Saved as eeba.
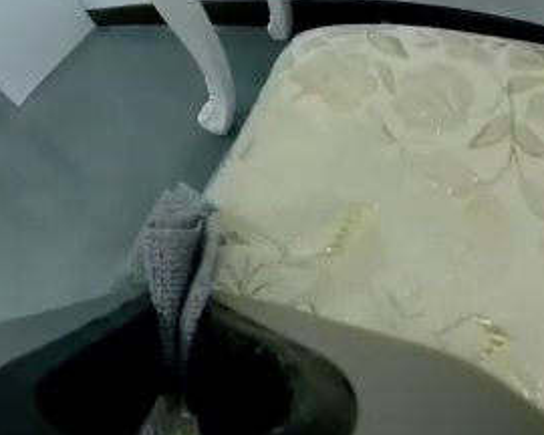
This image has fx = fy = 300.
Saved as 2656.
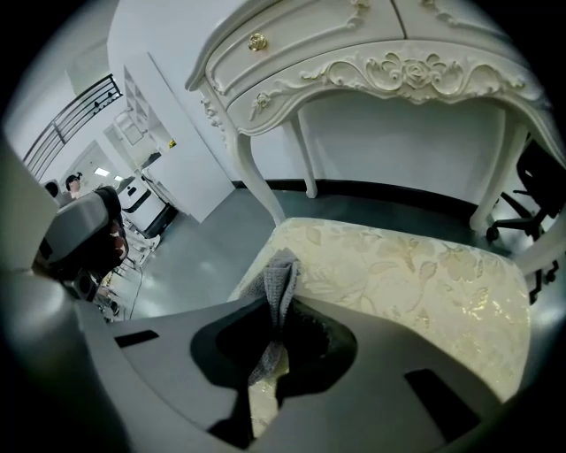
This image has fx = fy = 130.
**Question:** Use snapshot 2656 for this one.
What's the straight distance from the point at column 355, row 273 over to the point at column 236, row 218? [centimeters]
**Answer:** 108.5 centimetres.

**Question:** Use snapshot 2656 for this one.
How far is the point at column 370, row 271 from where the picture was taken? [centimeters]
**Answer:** 9.5 centimetres.

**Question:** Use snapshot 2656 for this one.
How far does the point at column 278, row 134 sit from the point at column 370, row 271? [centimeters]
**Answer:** 84.4 centimetres.

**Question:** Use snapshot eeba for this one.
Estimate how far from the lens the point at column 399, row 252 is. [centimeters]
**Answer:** 11.0 centimetres.

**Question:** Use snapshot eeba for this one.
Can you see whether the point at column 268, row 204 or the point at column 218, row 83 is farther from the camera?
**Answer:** The point at column 218, row 83.

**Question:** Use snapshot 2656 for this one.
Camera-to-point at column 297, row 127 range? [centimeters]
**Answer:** 54.3 centimetres.

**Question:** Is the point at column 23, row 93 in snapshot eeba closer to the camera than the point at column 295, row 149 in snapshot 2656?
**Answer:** No.

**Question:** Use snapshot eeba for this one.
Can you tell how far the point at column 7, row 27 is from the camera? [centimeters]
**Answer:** 75.6 centimetres.

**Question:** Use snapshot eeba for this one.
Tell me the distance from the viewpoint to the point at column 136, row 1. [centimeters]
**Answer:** 90.5 centimetres.

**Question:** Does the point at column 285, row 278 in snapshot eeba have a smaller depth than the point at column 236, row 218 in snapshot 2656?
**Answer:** Yes.

